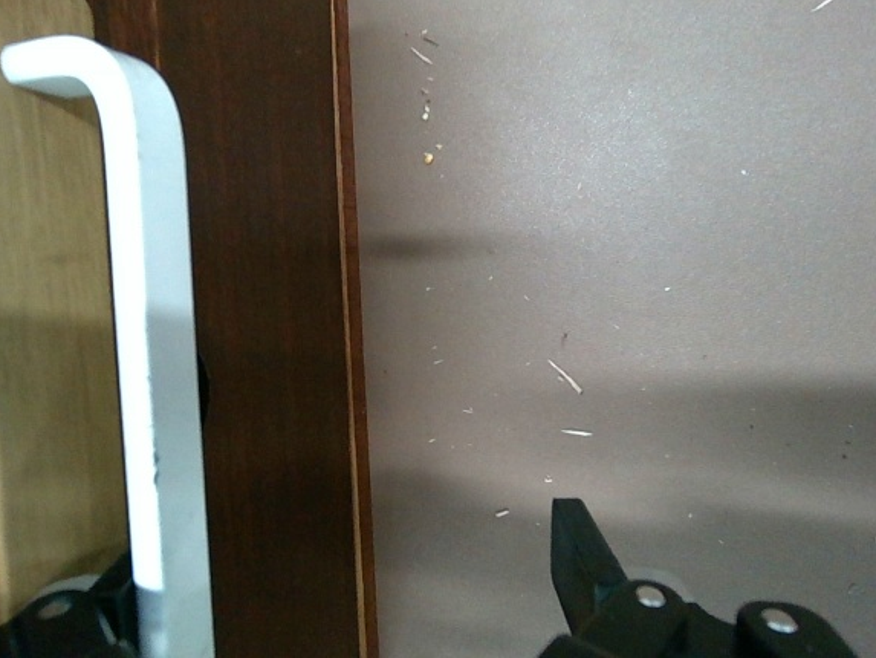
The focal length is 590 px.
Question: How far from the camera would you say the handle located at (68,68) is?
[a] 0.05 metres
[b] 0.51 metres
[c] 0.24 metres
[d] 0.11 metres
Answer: [d] 0.11 metres

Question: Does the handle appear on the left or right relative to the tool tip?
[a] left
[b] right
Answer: [a] left

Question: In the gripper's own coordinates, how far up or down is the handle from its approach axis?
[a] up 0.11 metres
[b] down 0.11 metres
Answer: [a] up 0.11 metres

